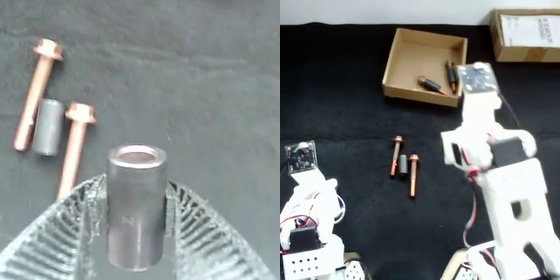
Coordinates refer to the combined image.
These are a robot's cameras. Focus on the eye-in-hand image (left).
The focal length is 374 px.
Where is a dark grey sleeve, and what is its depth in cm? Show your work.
Location: (136, 211)
Edge pixels: (107, 208), (165, 208)
Span in the image = 165 - 107 = 58 px
Physical span ~ 1.8 cm
Depth = focal length * physical span / span in the image = 374 * 1.8 / 58 = 11.6 cm
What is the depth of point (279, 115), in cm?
25.3
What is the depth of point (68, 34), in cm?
27.0
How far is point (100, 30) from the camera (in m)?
0.268
